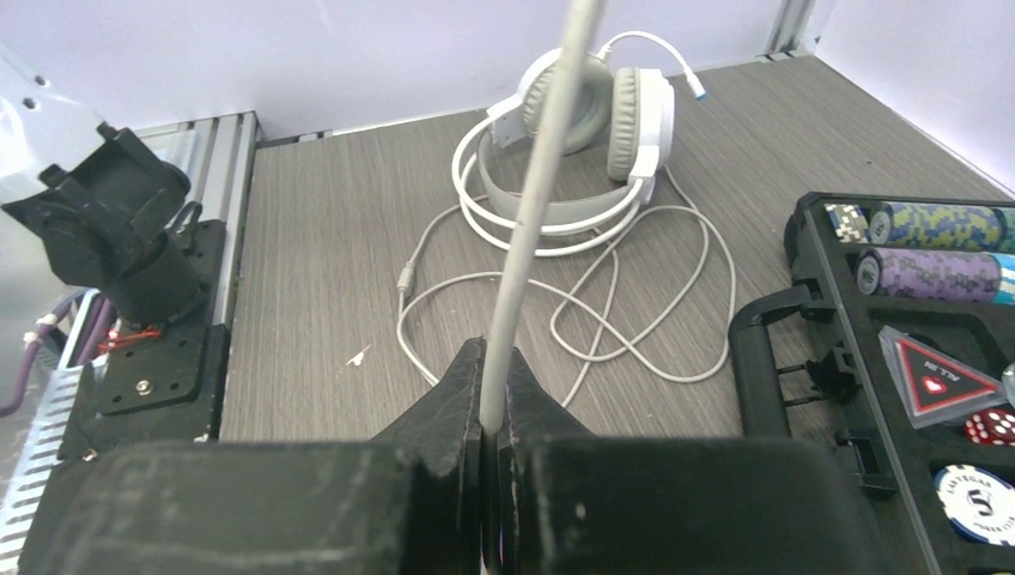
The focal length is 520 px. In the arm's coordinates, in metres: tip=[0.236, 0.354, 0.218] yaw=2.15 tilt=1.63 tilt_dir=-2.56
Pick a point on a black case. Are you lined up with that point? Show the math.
Black case: pixel (893, 455)
Where the gripper would land, going straight down: (501, 565)
Error right in the image ~ 0.212 m
Error up in the image ~ 0.035 m
Image right, in the arm's axes = (cos(yaw), sin(yaw)) = (cos(2.15), sin(2.15)) = (-0.547, 0.837)
Image up, in the arm's axes = (-sin(yaw), cos(yaw)) = (-0.837, -0.547)
Move = error right * image right + error up * image up = 0.212 * (-0.547, 0.837) + 0.035 * (-0.837, -0.547) = (-0.145, 0.158) m
Goal = tip + move = (0.236, 0.354) + (-0.145, 0.158) = (0.091, 0.512) m
Distance to move = sqrt((-0.145)**2 + 0.158**2) = 0.214 m
Lined up (within 0.02 m)? 0.214 >= 0.02, so no
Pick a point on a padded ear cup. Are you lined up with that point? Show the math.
Padded ear cup: pixel (597, 78)
Where the gripper would land, going straight down: (501, 565)
Error right in the image ~ 0.094 m
Error up in the image ~ 0.396 m
Image right, in the arm's axes = (cos(yaw), sin(yaw)) = (cos(2.15), sin(2.15)) = (-0.547, 0.837)
Image up, in the arm's axes = (-sin(yaw), cos(yaw)) = (-0.837, -0.547)
Move = error right * image right + error up * image up = 0.094 * (-0.547, 0.837) + 0.396 * (-0.837, -0.547) = (-0.383, -0.138) m
Goal = tip + move = (0.236, 0.354) + (-0.383, -0.138) = (-0.147, 0.216) m
Distance to move = sqrt((-0.383)**2 + (-0.138)**2) = 0.407 m
Lined up (within 0.02 m)? 0.407 >= 0.02, so no
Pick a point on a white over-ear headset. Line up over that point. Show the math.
White over-ear headset: pixel (625, 102)
Where the gripper would land, going straight down: (501, 565)
Error right in the image ~ 0.110 m
Error up in the image ~ 0.338 m
Image right, in the arm's axes = (cos(yaw), sin(yaw)) = (cos(2.15), sin(2.15)) = (-0.547, 0.837)
Image up, in the arm's axes = (-sin(yaw), cos(yaw)) = (-0.837, -0.547)
Move = error right * image right + error up * image up = 0.110 * (-0.547, 0.837) + 0.338 * (-0.837, -0.547) = (-0.343, -0.093) m
Goal = tip + move = (0.236, 0.354) + (-0.343, -0.093) = (-0.107, 0.261) m
Distance to move = sqrt((-0.343)**2 + (-0.093)**2) = 0.355 m
Lined up to begin with (within 0.02 m)? 0.355 >= 0.02, so no
